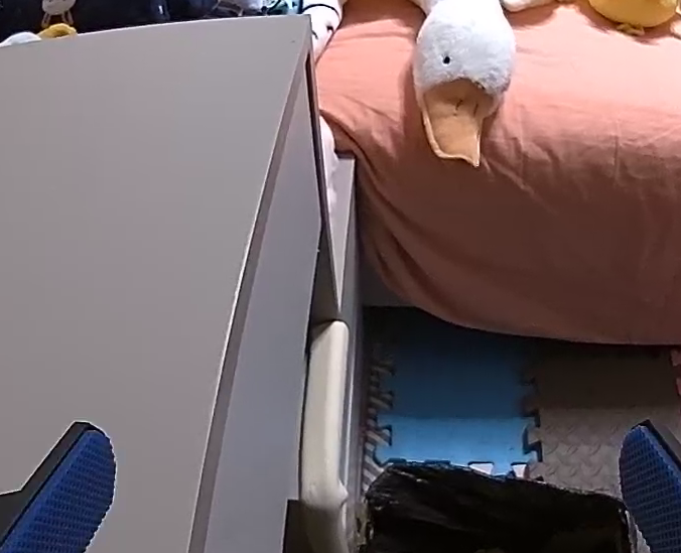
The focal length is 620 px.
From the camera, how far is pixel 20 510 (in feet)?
0.281

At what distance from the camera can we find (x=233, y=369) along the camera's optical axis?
22.2 centimetres

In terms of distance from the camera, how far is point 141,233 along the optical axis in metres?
0.254

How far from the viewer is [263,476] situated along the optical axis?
26.9 centimetres

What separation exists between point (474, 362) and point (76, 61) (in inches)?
33.43

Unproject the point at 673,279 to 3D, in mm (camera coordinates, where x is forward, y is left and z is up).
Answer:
(878, -521, -6)

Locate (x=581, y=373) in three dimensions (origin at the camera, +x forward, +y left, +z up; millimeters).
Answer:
(1018, -418, -169)

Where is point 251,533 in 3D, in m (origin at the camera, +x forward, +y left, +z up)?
(0.242, 0.038, -0.107)

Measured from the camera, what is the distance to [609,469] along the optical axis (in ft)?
2.934

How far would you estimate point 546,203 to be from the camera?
2.629ft

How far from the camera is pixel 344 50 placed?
0.868m

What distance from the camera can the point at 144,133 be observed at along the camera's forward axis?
0.304 m

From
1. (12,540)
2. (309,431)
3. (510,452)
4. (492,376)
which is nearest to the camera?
(12,540)

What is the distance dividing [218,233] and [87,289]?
2.32 inches

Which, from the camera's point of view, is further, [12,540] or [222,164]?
[222,164]

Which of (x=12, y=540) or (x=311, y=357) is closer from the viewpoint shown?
(x=12, y=540)

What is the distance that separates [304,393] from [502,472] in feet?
1.681

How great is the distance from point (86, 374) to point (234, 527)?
0.077 meters

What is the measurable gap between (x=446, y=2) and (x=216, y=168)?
657 mm

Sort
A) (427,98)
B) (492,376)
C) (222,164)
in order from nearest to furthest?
(222,164) → (427,98) → (492,376)

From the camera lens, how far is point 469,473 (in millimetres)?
694

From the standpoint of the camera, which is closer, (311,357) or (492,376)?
(311,357)

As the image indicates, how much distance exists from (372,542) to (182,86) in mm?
583
